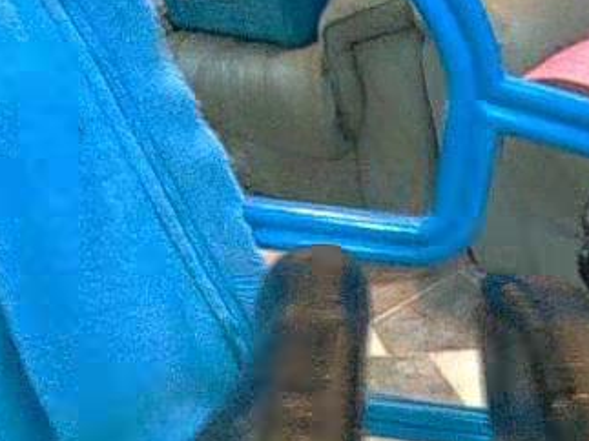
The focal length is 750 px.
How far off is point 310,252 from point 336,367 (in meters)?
0.028

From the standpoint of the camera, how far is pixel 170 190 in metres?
0.113

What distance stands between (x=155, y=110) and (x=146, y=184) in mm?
12

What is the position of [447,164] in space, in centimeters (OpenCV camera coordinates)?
(2.7, -1.0, 12.8)

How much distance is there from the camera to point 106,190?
0.370 ft

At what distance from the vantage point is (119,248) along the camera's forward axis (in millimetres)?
113

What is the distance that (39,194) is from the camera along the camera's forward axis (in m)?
0.113

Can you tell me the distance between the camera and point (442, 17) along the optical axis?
0.394ft

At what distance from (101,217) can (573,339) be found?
71mm

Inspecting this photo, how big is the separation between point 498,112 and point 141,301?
0.067 metres

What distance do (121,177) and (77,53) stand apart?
2.0cm

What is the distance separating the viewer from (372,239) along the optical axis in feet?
0.425

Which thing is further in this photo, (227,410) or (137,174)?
(137,174)

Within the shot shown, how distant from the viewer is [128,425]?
11.2cm

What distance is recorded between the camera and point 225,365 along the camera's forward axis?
11.1 centimetres

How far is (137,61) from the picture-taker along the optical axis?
116 millimetres

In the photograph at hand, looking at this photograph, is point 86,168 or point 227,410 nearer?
point 227,410

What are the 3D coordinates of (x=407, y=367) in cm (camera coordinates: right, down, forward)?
(17.8, 23.1, 113.4)

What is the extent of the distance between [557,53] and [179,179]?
0.997m

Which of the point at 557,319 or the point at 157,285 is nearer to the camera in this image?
the point at 557,319

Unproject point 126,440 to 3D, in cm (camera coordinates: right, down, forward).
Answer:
(-2.5, 3.3, 11.2)
